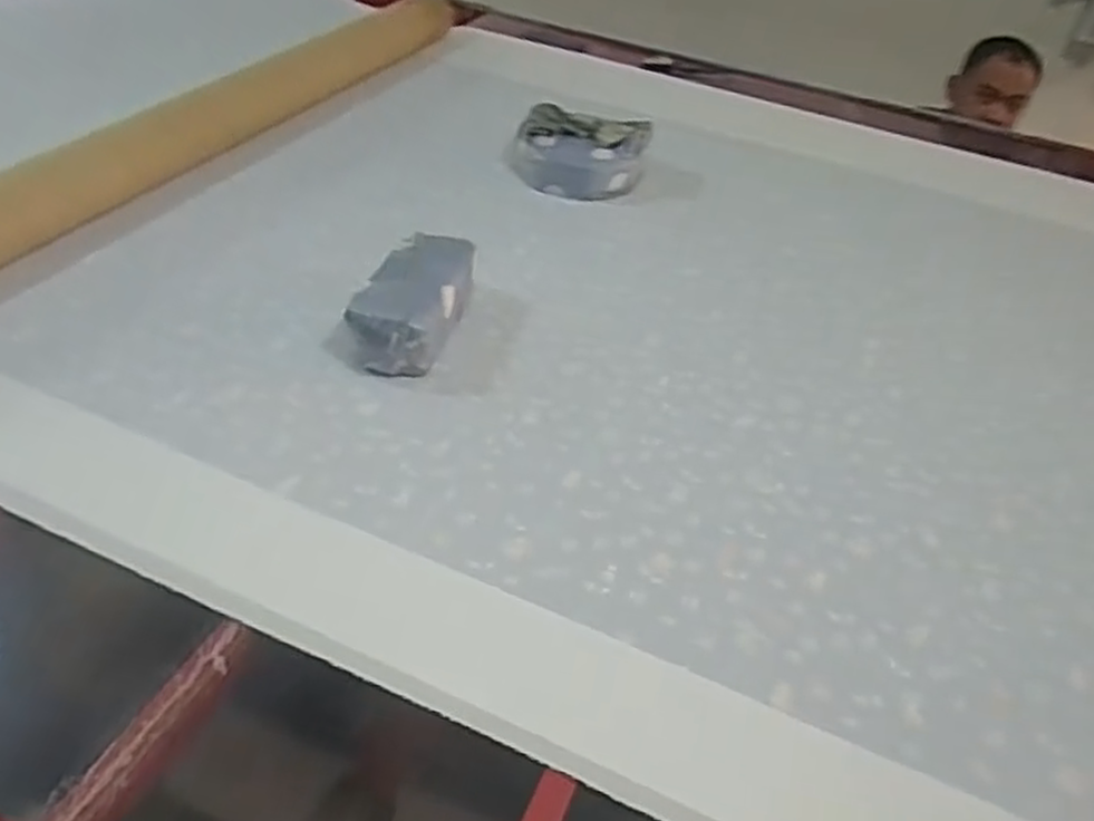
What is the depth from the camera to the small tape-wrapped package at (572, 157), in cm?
149.1
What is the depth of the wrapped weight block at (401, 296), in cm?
110.0
